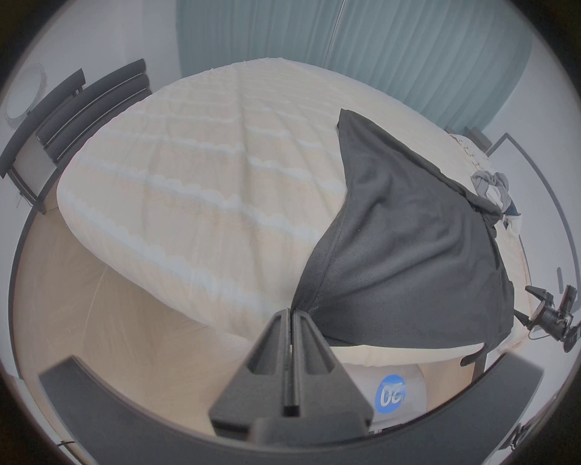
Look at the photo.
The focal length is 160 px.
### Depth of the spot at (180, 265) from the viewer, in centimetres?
About 12.0 centimetres.

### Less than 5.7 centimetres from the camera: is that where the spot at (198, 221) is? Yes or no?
No.

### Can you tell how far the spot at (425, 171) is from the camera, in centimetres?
About 25.0 centimetres.

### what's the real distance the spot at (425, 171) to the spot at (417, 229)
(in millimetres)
About 187 millimetres.

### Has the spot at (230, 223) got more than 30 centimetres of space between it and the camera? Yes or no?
No.

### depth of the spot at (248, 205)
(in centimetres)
About 15.5 centimetres.

